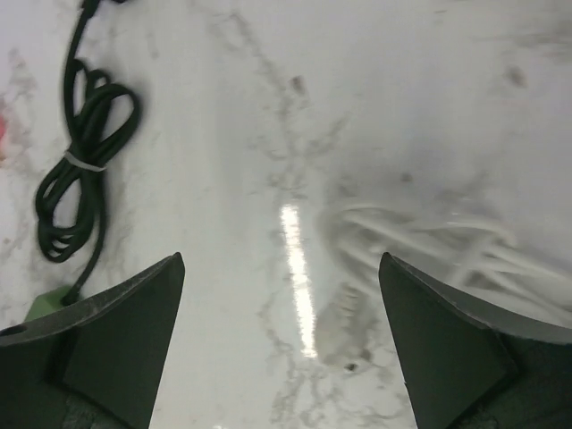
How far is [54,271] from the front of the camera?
0.339m

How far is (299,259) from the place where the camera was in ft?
0.828

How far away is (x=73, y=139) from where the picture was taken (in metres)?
0.263

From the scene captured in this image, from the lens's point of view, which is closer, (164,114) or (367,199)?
(367,199)

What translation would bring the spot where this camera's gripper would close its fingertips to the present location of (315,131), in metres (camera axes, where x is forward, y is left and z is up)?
(0.088, -0.023, 0.077)

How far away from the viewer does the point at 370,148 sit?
227 mm

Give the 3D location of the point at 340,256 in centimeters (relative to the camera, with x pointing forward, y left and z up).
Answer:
(24.2, -3.9, -2.9)

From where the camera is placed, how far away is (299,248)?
25.1 centimetres

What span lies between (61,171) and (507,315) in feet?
1.011

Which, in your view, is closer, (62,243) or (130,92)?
(130,92)

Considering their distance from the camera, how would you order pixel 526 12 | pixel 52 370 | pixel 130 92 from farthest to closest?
pixel 130 92, pixel 526 12, pixel 52 370

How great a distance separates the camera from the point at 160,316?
12.3cm

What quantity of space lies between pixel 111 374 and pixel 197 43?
0.240 metres

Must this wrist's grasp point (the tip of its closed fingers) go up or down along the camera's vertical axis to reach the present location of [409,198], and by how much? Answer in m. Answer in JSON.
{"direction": "up", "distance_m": 0.031}

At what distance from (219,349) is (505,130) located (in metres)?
0.256

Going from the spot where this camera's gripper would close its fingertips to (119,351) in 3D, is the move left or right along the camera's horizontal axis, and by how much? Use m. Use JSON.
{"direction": "left", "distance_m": 0.042}

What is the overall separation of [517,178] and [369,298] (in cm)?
11.6

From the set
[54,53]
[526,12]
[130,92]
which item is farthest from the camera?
[54,53]

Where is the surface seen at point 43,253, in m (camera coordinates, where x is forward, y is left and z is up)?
(0.299, 0.208, -0.033)

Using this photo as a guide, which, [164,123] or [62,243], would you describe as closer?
[164,123]

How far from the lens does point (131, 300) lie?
0.330 feet

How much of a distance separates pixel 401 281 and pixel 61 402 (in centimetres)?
10.2

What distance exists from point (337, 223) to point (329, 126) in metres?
0.066

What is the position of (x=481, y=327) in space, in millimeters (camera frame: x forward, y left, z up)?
(74, -42, -24)

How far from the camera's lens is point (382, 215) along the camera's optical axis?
22.9 centimetres

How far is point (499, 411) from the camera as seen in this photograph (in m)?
0.069

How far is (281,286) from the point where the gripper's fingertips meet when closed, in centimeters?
11.5
